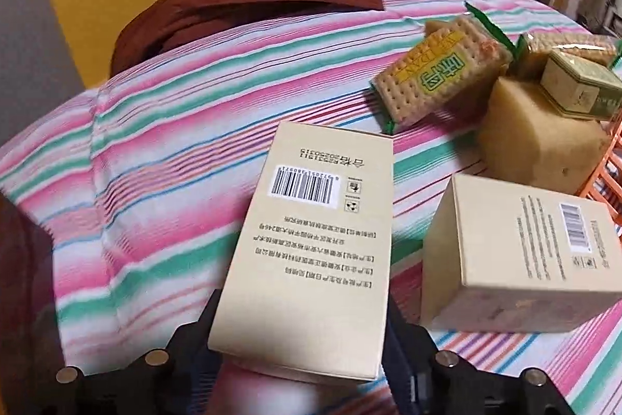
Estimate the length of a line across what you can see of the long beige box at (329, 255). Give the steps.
True size ~ 4.8 cm
Endpoints: (237, 242), (391, 264)
Apparent size = sqrt((391 - 237)**2 + (264 - 242)**2) = 156 px
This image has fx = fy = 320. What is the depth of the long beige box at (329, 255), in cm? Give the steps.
Distance from the camera = focal length * true size / apparent size = 320 * 4.8 / 156 = 9.8 cm
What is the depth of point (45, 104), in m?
0.618
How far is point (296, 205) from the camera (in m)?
0.105
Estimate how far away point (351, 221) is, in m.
0.102
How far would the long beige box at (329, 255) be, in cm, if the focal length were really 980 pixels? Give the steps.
Distance from the camera = focal length * true size / apparent size = 980 * 4.8 / 156 = 30.2 cm
